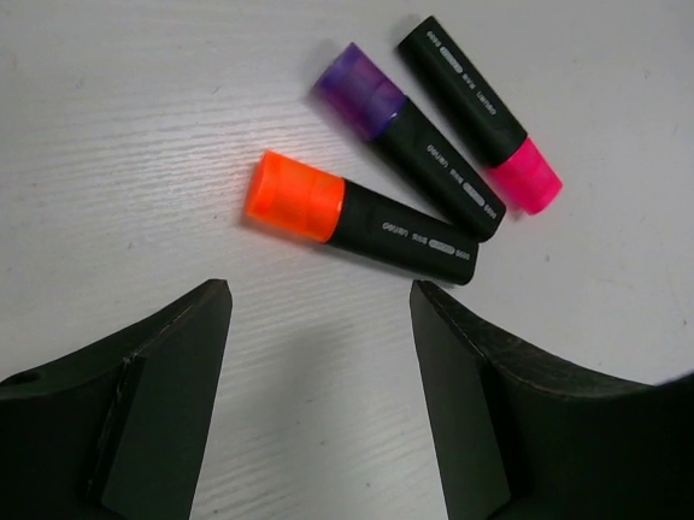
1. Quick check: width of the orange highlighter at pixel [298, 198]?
I'd estimate 25 mm.
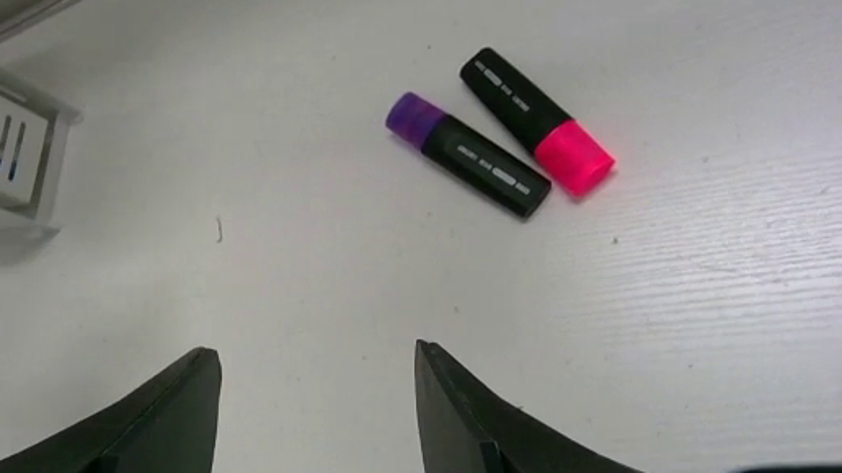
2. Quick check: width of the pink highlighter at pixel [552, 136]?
I'd estimate 26 mm.
